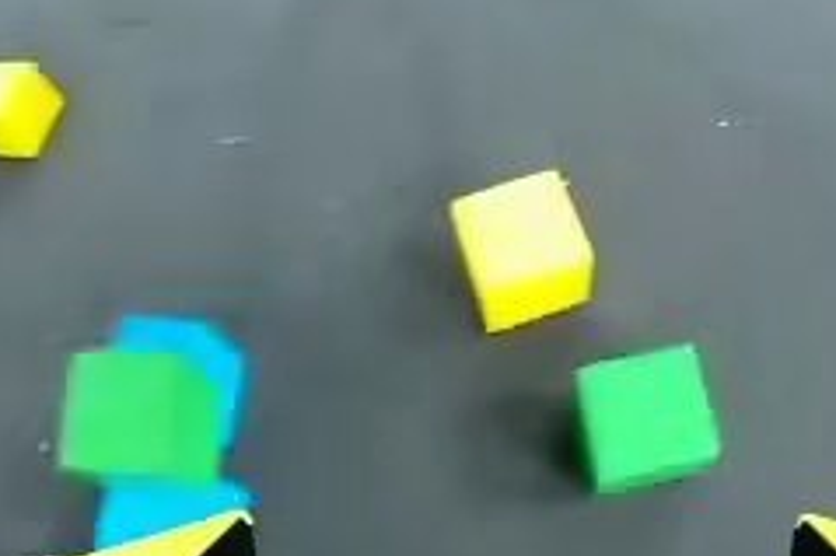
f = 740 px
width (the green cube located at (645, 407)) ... 3.2 cm.
